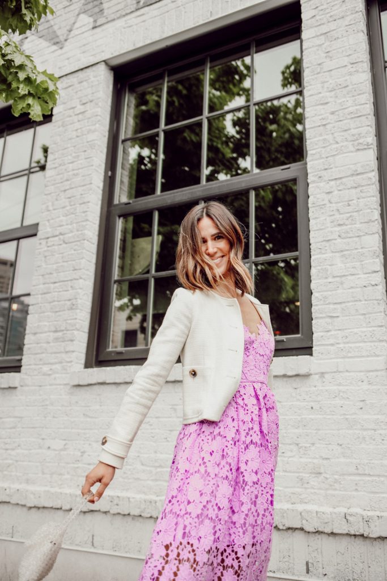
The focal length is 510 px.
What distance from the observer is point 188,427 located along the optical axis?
1595 millimetres

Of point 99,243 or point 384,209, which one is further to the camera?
point 99,243

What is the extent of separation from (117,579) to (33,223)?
297cm

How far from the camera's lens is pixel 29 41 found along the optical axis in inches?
192

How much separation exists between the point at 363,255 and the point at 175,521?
2.02 m

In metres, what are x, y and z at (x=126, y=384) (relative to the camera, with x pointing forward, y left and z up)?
(3.50, 0.46, -0.65)

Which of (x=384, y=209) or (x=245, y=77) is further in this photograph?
(x=245, y=77)

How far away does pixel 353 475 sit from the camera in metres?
2.67

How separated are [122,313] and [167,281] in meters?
0.44

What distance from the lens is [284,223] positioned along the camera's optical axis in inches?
157

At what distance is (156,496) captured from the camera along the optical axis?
10.3ft

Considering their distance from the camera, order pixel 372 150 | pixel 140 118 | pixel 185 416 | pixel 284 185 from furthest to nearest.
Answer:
pixel 140 118
pixel 284 185
pixel 372 150
pixel 185 416

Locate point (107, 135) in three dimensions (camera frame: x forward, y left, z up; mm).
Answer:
(4340, 731, 1323)

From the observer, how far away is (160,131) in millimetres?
4215

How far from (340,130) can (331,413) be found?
5.70ft

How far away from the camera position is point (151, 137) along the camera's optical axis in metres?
4.35

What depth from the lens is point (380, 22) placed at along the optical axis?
11.4ft

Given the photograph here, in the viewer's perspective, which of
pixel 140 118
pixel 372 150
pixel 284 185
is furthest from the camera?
pixel 140 118

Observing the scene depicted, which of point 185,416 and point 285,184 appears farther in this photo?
point 285,184

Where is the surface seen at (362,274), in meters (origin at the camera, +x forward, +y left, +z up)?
(2.92, -0.97, 0.09)

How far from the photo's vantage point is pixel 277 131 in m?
4.29

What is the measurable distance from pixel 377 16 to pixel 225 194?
1.57 m

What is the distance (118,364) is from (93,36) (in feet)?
9.58
